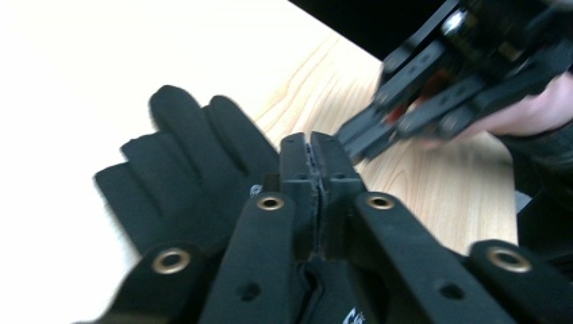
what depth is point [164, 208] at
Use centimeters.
15 centimeters
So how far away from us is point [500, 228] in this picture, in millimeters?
264 millimeters
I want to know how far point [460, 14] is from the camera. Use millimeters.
166 millimeters
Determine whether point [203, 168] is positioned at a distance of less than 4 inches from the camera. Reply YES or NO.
NO
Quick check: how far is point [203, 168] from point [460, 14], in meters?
0.17 meters
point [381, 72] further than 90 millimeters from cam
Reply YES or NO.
YES
